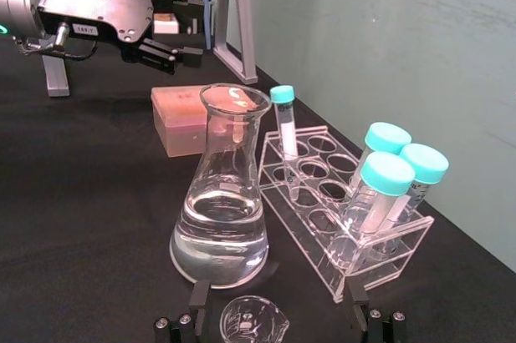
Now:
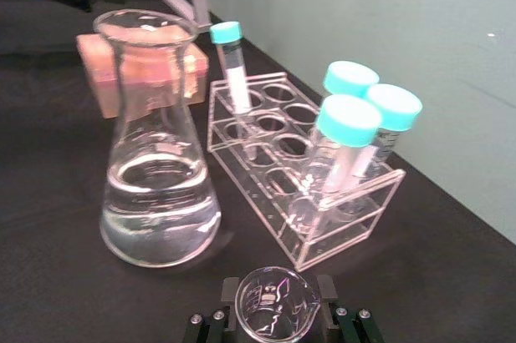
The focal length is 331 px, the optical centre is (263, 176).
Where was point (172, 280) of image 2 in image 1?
[227, 301]
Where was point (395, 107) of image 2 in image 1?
[426, 164]
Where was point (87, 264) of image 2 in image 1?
[157, 281]
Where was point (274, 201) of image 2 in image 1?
[316, 237]
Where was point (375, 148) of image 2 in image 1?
[409, 197]
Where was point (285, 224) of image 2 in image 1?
[325, 258]
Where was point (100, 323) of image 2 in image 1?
hidden
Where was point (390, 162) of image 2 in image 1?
[420, 209]
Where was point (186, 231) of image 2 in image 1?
[242, 259]
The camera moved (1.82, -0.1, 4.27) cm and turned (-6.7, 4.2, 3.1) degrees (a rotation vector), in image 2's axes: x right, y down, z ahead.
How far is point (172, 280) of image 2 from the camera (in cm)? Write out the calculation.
Same point in image 1: (227, 301)
Lens distortion: small
With the camera's turn undone = (227, 301) rotated by (6.7, -4.2, -3.1) degrees = (210, 262)
Shift in x = 210 - 172 = 38 px
Pixels from centre = 210 - 263 = -53 px
Depth = (focal length · move right - pixels from centre · move ahead) / shift = (331 · 1.82 - (-53) · 4.27) / 38 = (602.42 - (-226.31)) / 38 = 828.73 / 38 = 21.8 cm
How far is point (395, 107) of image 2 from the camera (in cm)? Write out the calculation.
Same point in image 1: (426, 164)
Lens distortion: small
With the camera's turn undone = (426, 164) rotated by (6.7, -4.2, -3.1) degrees = (397, 118)
Shift in y = 118 - 107 = 11 px
Pixels from centre = 118 - 176 = -58 px
Depth = (focal length · move down - pixels from centre · move ahead) / shift = (331 · (-0.1) - (-58) · 4.27) / 11 = (-33.1 - (-247.66)) / 11 = 214.56 / 11 = 19.5 cm
